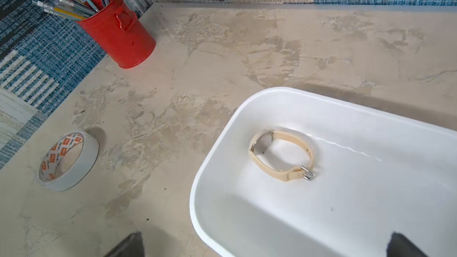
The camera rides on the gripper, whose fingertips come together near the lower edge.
<question>How far must I push the gripper forward so the fingertips line up with the box at pixel x=222, y=155? In millimetres, please. Tell me briefly.</question>
<answer>About 160 millimeters along the axis.</answer>
<question>Tell me which way, left or right, the TCP should go for the box at pixel x=222, y=155. Tell me briefly.</question>
<answer>Confirmed: left.</answer>
